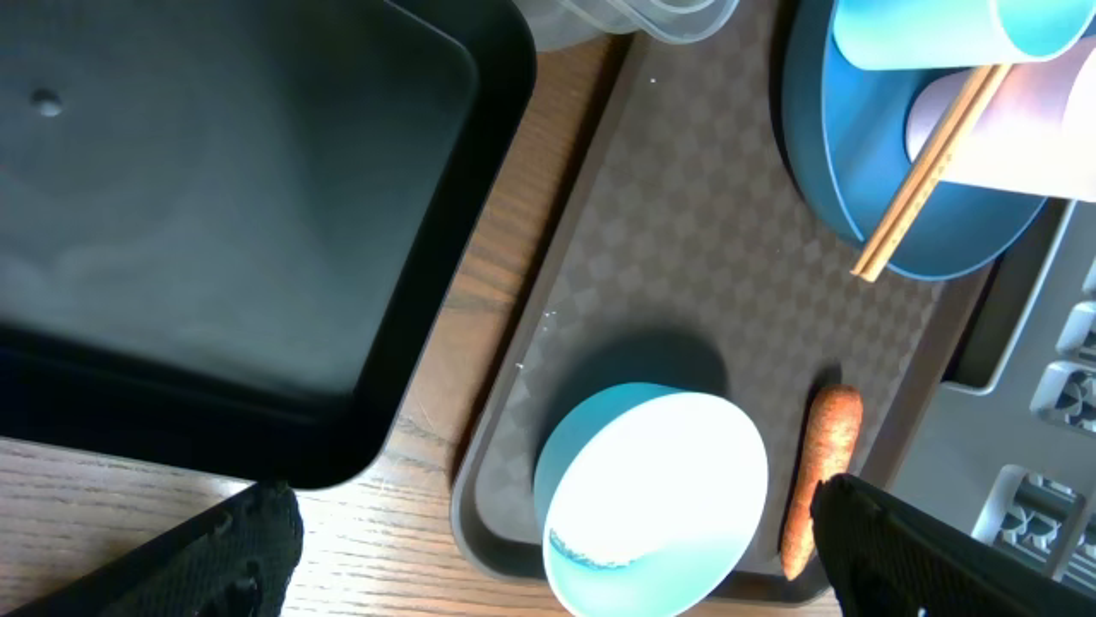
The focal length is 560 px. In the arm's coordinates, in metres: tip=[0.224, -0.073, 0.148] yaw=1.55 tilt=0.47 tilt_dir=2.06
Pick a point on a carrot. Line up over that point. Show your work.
Carrot: pixel (839, 405)
Spot straight below the gripper: (408, 322)
Error right in the picture ≈ 0.244 m
Error up in the picture ≈ -0.073 m
Picture right, in the arm's axes = (cos(yaw), sin(yaw)) = (cos(1.55), sin(1.55)) = (0.021, 1.000)
Picture up, in the arm's axes = (-sin(yaw), cos(yaw)) = (-1.000, 0.021)
Move = error right · picture right + error up · picture up = 0.244 · (0.021, 1.000) + (-0.073) · (-1.000, 0.021) = (0.078, 0.242) m
New position = tip + move = (0.224, -0.073) + (0.078, 0.242) = (0.302, 0.169) m
Length of the move = √(0.078² + 0.242²) = 0.254 m
Lined up before the move (within 0.02 m)? 0.254 ≥ 0.02, so no
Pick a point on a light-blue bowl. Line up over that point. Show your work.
Light-blue bowl: pixel (846, 103)
Spot straight below the gripper: (408, 322)
Error right in the picture ≈ 0.241 m
Error up in the picture ≈ 0.096 m
Picture right, in the arm's axes = (cos(yaw), sin(yaw)) = (cos(1.55), sin(1.55)) = (0.021, 1.000)
Picture up, in the arm's axes = (-sin(yaw), cos(yaw)) = (-1.000, 0.021)
Move = error right · picture right + error up · picture up = 0.241 · (0.021, 1.000) + 0.096 · (-1.000, 0.021) = (-0.091, 0.243) m
New position = tip + move = (0.224, -0.073) + (-0.091, 0.243) = (0.133, 0.170) m
Length of the move = √((-0.091)² + 0.243²) = 0.259 m
Lined up before the move (within 0.02 m)? 0.259 ≥ 0.02, so no
